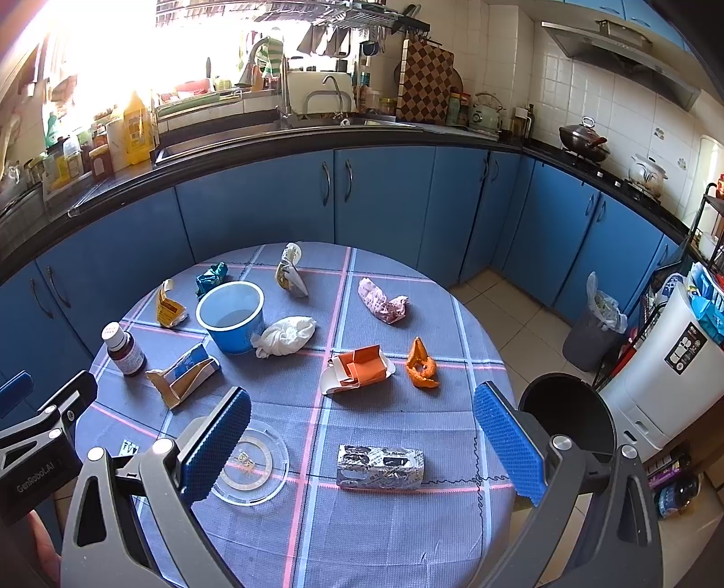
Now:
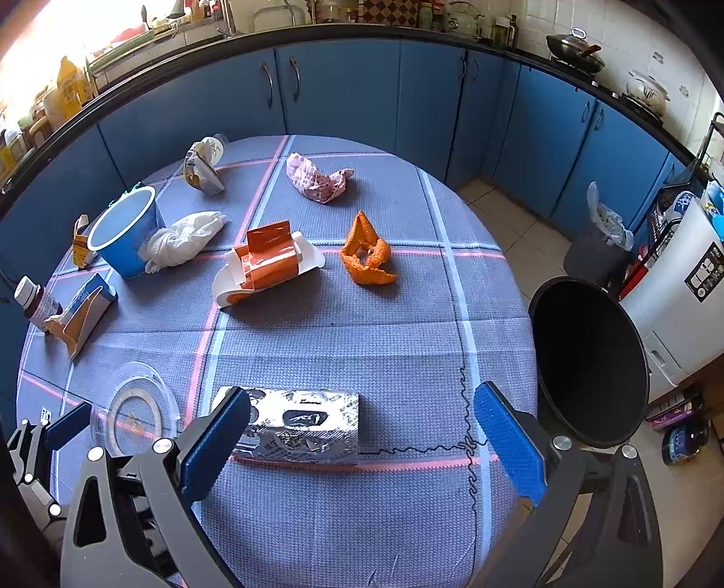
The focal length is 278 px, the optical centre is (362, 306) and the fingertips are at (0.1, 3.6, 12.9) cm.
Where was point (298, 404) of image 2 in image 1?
[391, 454]
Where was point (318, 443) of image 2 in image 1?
[402, 475]
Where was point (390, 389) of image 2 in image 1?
[435, 449]
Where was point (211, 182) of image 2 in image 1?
[299, 287]
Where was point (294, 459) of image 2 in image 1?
[384, 485]
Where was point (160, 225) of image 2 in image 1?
[263, 319]
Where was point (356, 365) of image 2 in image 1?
[416, 435]
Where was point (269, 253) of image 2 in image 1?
[366, 365]
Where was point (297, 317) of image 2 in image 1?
[379, 405]
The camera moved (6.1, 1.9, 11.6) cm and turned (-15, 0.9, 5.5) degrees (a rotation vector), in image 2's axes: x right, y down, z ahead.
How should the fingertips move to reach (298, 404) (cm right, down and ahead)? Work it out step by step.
Same point in image 1: (391, 454)
Lens distortion: too large to triangulate
Depth by eye ≈ 12.4 cm
Right of the camera ≈ -3.0 cm
Down from the camera ≈ 4.7 cm
Offset = (right, down, depth) − fingertips = (-3.0, 4.7, 12.4) − (0.1, 3.6, 12.9) = (-3.1, 1.1, -0.5) cm
Is that point where the fingertips would close? maybe
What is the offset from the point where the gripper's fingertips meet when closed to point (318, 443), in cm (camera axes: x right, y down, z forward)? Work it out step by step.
Same point in image 1: (402, 475)
Lens distortion: too large to triangulate
Depth by eye ≈ 11.5 cm
Right of the camera ≈ -2.0 cm
Down from the camera ≈ 6.3 cm
Offset = (right, down, depth) − fingertips = (-2.0, 6.3, 11.5) − (0.1, 3.6, 12.9) = (-2.1, 2.7, -1.4) cm
Is that point where the fingertips would close? no
